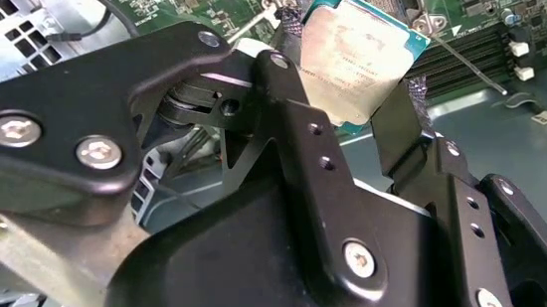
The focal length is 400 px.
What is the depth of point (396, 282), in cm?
7.0
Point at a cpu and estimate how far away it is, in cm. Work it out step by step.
Location: (358, 63)
Endpoints: (301, 33), (393, 88)
Apparent span = √((393 - 301)² + (88 - 33)²) = 107 px
Physical span ≈ 3.9 cm
Distance from the camera = focal length · physical span / apparent span = 400 · 3.9 / 107 = 14.6 cm
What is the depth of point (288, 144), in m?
0.082
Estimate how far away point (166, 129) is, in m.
0.104
